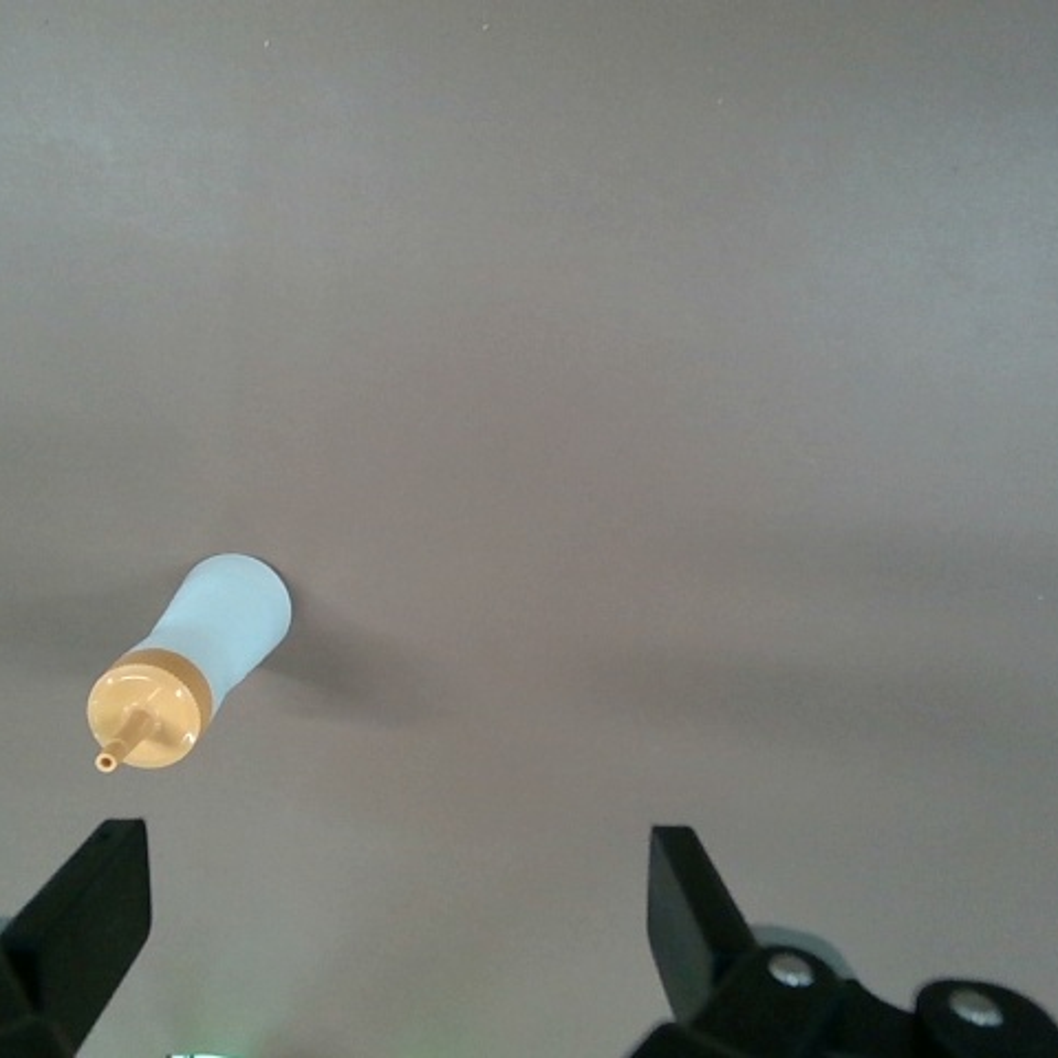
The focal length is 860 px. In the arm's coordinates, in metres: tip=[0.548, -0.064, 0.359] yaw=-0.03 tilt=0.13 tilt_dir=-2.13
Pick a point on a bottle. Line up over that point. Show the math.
Bottle: at (155, 699)
Spot straight below the gripper: (478, 496)
Gap right in the image ~ -0.138 m
Gap up in the image ~ -0.062 m
Image right, in the arm's axes = (cos(yaw), sin(yaw)) = (cos(-0.03), sin(-0.03)) = (1.000, -0.030)
Image up, in the arm's axes = (-sin(yaw), cos(yaw)) = (0.030, 1.000)
Move = gap right * image right + gap up * image up = -0.138 * (1.000, -0.030) + (-0.062) * (0.030, 1.000) = (-0.140, -0.058) m
Goal = tip + move = (0.548, -0.064) + (-0.140, -0.058) = (0.408, -0.122) m
Length of the move = sqrt((-0.140)**2 + (-0.058)**2) = 0.152 m
Lined up already (within 0.02 m)? 0.152 >= 0.02, so no
